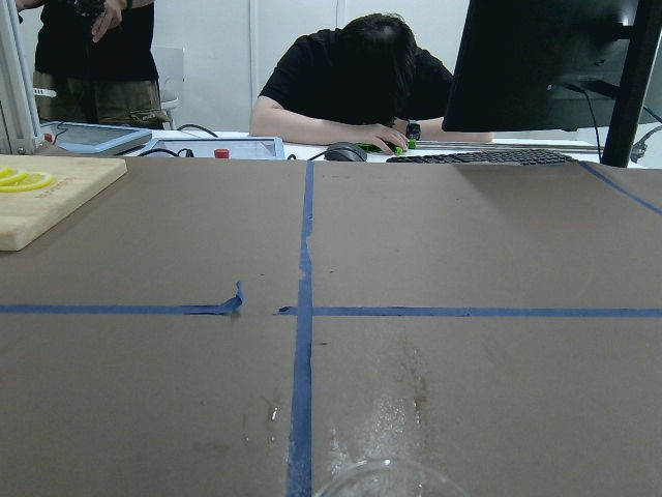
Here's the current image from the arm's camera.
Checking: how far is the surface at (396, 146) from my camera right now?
Maybe 1.172 m.
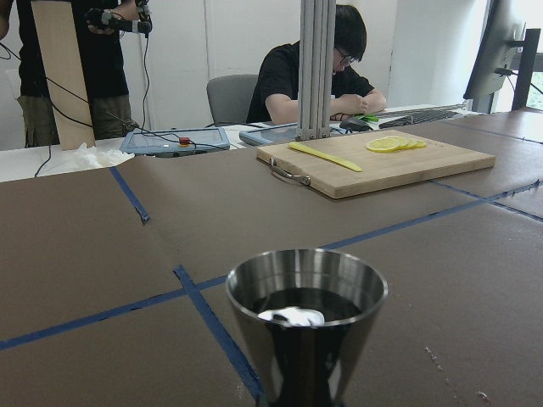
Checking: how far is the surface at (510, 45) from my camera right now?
Maybe 1.264 m.
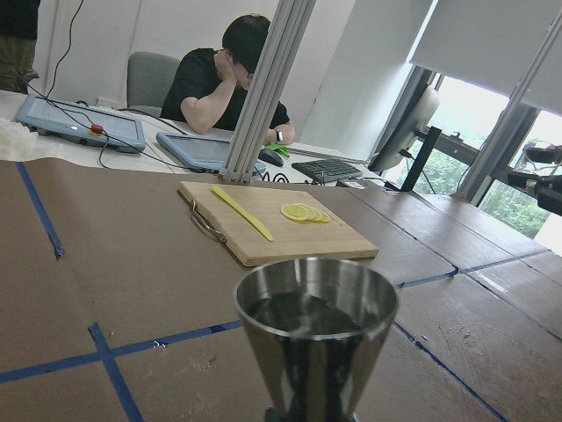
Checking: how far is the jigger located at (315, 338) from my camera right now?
Maybe 0.181 m.
